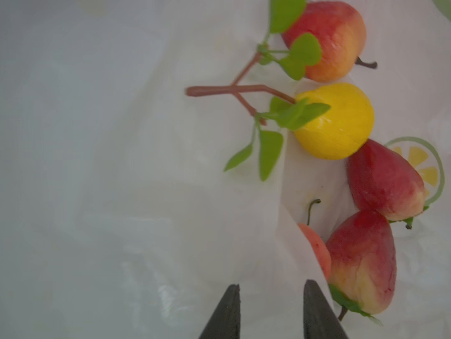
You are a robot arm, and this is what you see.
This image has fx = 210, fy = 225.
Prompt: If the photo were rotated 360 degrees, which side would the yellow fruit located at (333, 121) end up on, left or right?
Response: right

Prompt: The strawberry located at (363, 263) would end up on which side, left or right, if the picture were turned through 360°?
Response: right

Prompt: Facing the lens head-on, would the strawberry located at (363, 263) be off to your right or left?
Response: left

